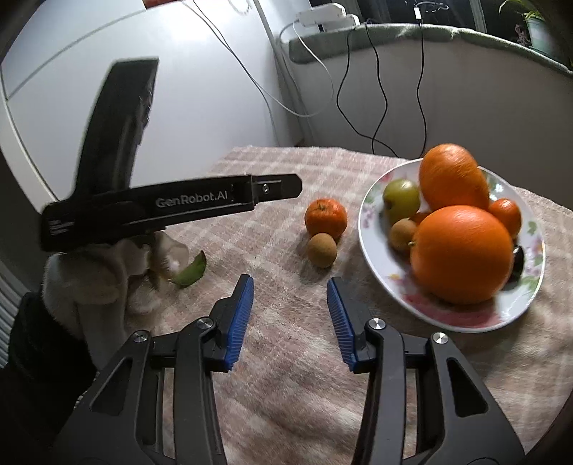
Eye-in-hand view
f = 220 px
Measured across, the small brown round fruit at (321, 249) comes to 25 mm.
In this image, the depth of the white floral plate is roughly 141 mm.
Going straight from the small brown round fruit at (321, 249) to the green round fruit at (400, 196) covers 78 mm.
